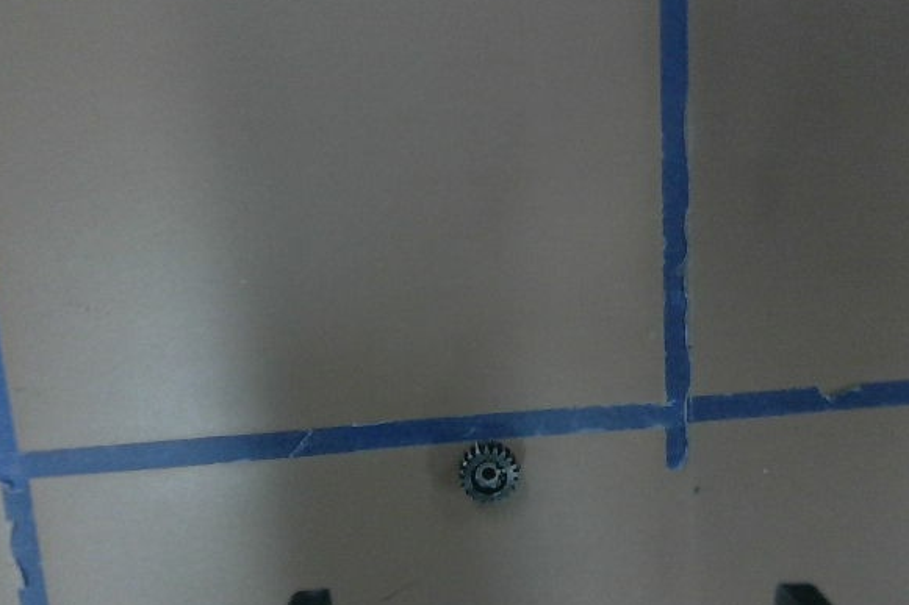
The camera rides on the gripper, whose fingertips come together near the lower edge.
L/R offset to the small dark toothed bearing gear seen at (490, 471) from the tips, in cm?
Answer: 1.4 cm to the left to line up with the small dark toothed bearing gear seen at (490, 471).
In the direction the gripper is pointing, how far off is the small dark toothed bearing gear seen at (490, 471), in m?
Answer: 0.108 m from the fingertips.
